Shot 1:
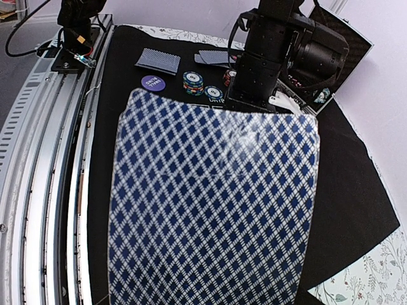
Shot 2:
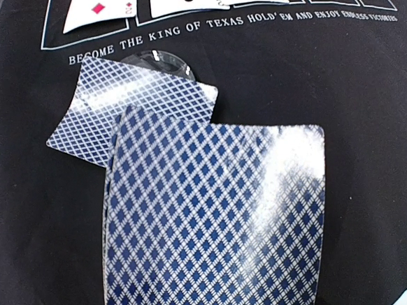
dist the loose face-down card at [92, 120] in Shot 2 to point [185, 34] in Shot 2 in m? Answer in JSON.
{"value_m": 0.087}
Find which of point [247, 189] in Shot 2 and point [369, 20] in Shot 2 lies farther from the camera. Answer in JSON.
{"value": "point [369, 20] in Shot 2"}
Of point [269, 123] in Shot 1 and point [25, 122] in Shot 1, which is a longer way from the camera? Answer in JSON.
{"value": "point [25, 122] in Shot 1"}
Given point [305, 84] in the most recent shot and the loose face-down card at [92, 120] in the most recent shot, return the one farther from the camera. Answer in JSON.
{"value": "point [305, 84] in the most recent shot"}
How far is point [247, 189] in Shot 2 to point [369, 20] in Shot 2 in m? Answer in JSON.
{"value_m": 0.239}
